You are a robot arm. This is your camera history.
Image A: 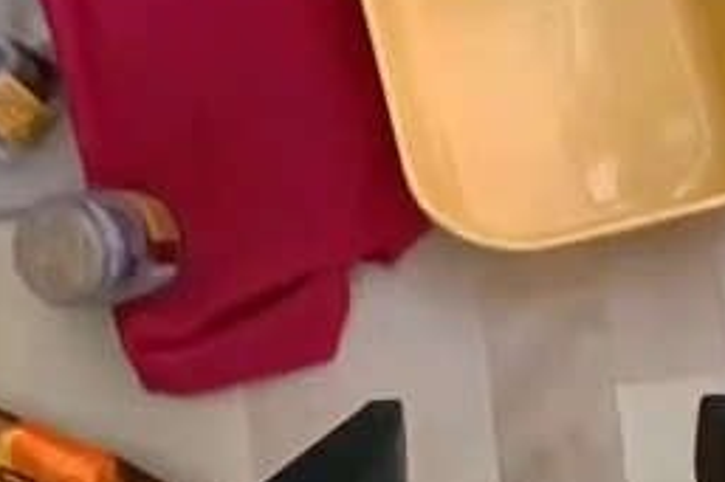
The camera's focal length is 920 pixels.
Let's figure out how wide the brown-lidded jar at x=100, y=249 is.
37 mm.
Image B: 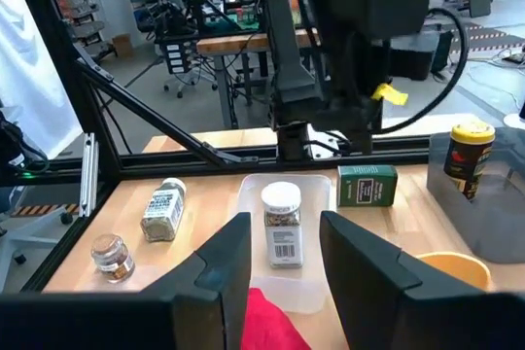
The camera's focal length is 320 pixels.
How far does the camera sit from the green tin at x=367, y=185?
466 mm.
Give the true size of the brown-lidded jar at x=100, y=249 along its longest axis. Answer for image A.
55 mm.
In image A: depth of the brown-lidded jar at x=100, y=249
297 mm.
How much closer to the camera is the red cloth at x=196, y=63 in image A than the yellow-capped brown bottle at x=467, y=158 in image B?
102 mm.
